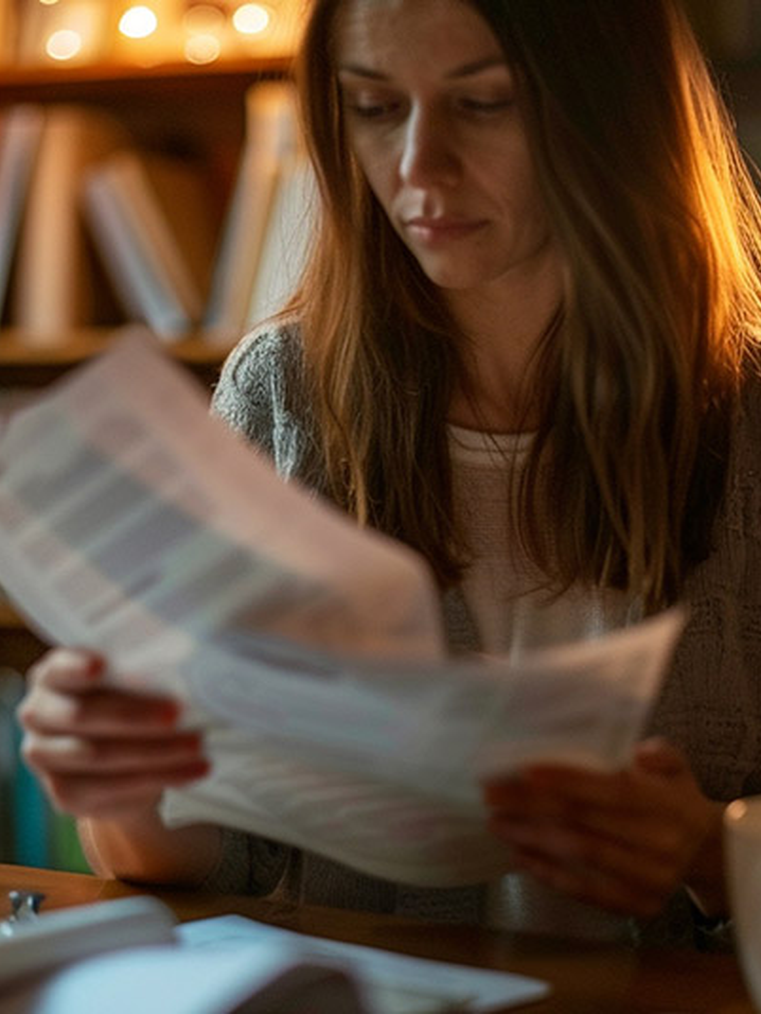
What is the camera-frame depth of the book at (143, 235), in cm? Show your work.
Opposite edges: (106, 157), (180, 341)
Real size across the view: about 27.9 cm
Size in the image = sqrt((180 - 106)^2 + (341 - 157)^2) = 198 px
Focal length: about 1650 px
Depth = focal length * real size / size in the image = 1650 * 27.9 / 198 = 232.5 cm
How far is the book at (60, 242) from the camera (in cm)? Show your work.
Opposite edges: (86, 109), (42, 347)
Real size across the view: about 34.5 cm
Size in the image = sqrt((86 - 42)^2 + (347 - 109)^2) = 242 px
Depth = focal length * real size / size in the image = 1650 * 34.5 / 242 = 235.2 cm
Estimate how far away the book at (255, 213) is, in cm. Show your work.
Opposite edges: (282, 80), (232, 342)
Real size across the view: about 36.2 cm
Size in the image = sqrt((282 - 232)^2 + (342 - 80)^2) = 267 px
Depth = focal length * real size / size in the image = 1650 * 36.2 / 267 = 223.7 cm
